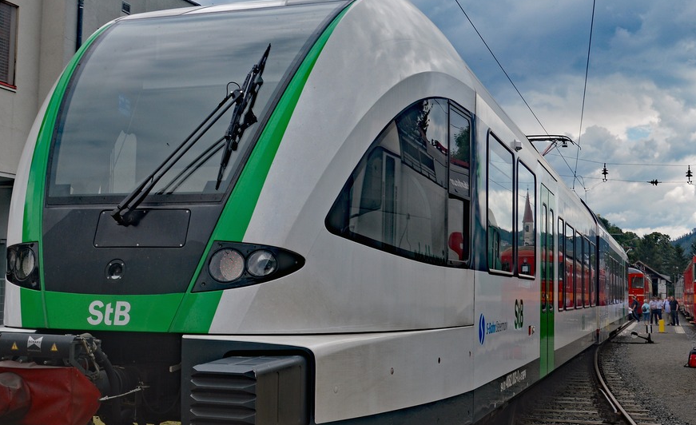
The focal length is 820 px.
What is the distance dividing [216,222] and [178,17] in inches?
66.1

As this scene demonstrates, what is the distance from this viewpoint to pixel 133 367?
3.99 metres

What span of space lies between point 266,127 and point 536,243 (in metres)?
4.86

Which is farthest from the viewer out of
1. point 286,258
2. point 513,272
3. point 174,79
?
point 513,272

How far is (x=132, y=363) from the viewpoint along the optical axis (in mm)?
4060

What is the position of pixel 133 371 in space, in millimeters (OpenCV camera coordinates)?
(-1019, 761, 3972)

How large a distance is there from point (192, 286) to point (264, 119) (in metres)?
0.91

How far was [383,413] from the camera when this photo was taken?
438 centimetres

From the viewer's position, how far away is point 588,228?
14561 millimetres

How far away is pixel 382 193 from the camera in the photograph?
14.9 feet

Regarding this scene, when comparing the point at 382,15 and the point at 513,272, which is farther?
the point at 513,272

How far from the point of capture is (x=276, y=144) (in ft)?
13.3

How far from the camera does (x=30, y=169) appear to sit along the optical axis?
4.60 metres

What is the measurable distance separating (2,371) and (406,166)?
236cm

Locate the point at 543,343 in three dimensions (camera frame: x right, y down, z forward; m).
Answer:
(2.10, 1.41, 8.72)

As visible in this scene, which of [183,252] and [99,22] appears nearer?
[183,252]

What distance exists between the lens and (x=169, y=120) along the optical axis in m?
4.44

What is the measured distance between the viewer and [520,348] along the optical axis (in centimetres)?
729

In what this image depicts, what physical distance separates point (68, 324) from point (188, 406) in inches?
37.1

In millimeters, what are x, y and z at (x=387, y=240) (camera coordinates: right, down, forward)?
(218, 157, 4555)

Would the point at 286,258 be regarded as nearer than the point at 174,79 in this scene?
Yes

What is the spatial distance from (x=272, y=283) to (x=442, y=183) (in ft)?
5.82

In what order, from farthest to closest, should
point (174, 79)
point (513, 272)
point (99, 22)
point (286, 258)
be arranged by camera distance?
point (99, 22)
point (513, 272)
point (174, 79)
point (286, 258)
